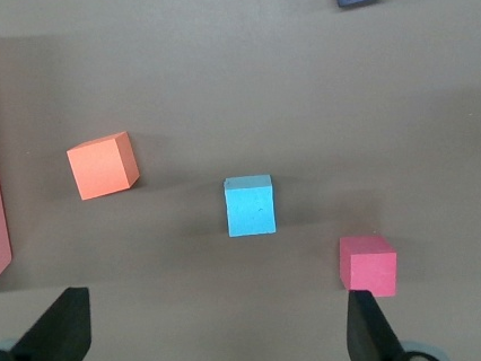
fingertips to the right of the red block near x=366, y=256?
[A] Yes [B] No
B
Given the blue block near x=248, y=194, is the red block near x=366, y=256 left or right of it in the image?
[A] left [B] right
B
Which side of the image would the orange block near x=103, y=163 move toward on its way to the red block near x=366, y=256, the left or the right?
[A] right [B] left
A
